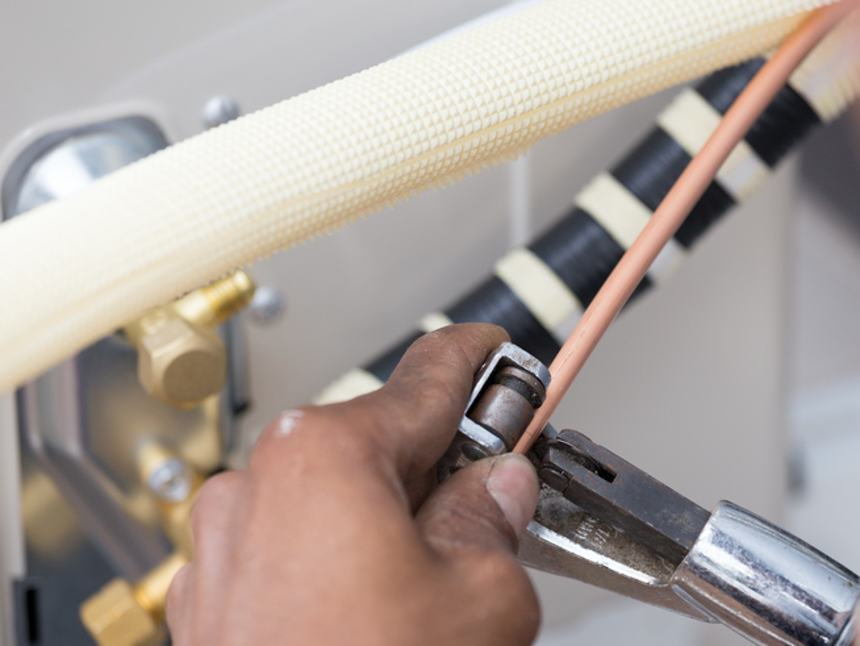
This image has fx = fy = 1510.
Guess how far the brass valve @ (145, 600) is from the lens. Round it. 17 inches
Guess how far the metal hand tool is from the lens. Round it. 15 inches
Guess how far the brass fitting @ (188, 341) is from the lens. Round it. 16 inches
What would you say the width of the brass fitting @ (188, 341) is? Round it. 1 inch
